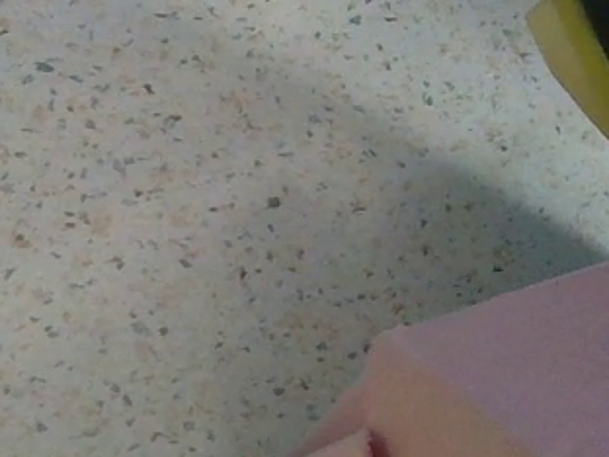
depth of the point at [176, 252]
Measure in centimeters. It's roughly 19.8 cm from the lens.
depth of the point at [453, 356]
Measure in centimeters. It's roughly 8.9 cm from the lens.
depth of the point at [145, 180]
Measure in centimeters. It's roughly 20.4 cm from the lens.
depth of the point at [73, 440]
Measure in centimeters. It's roughly 17.5 cm from the lens.
depth of the point at [166, 174]
Measure in centimeters. It's roughly 20.6 cm from the lens.
depth of the point at [260, 223]
Measure in centimeters. It's roughly 20.8 cm from the lens.
how about the point at [55, 110], is it farther than 39 cm from the camera no
How far do you reckon the point at [453, 356] is from the point at [145, 180], in centimeters? Close to 13.2 cm.
